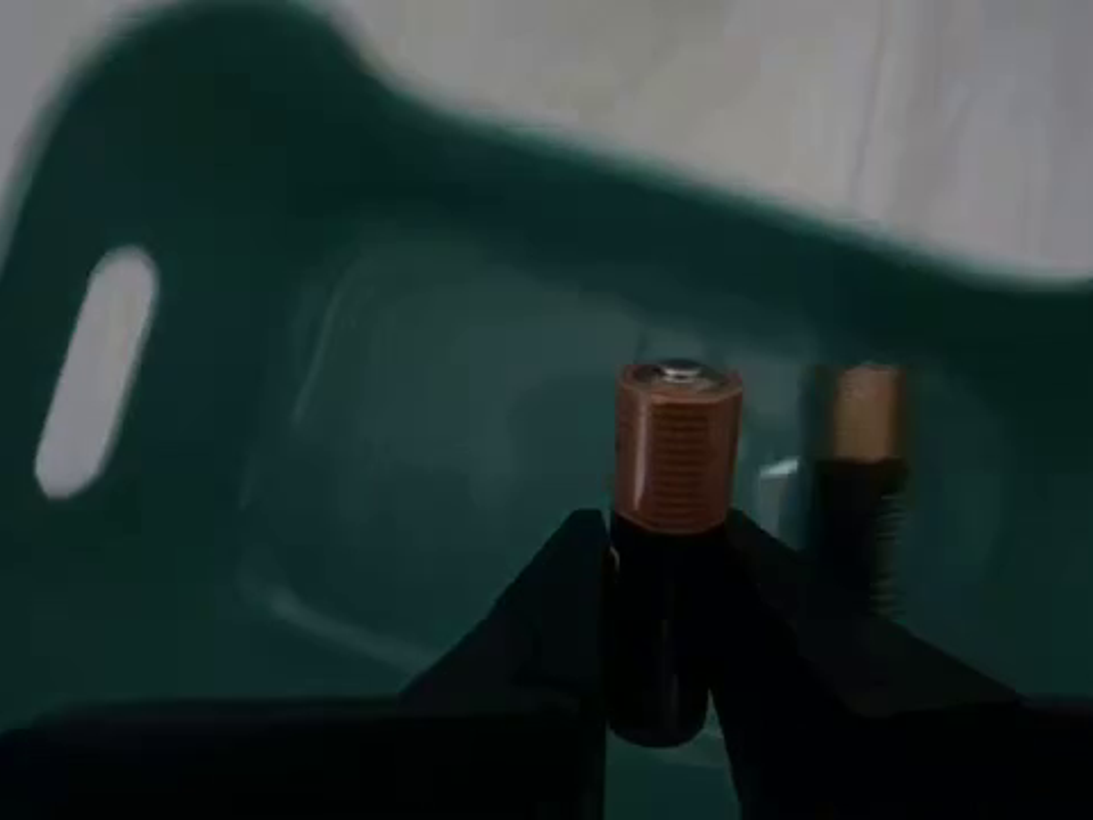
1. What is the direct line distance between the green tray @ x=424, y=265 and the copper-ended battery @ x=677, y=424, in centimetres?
7.5 cm
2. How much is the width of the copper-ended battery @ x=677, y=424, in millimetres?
14 mm
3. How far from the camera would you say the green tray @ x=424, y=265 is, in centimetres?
14.1 cm
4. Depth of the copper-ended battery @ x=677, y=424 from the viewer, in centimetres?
8.6 cm
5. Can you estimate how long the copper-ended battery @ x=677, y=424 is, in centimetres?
2.1 cm
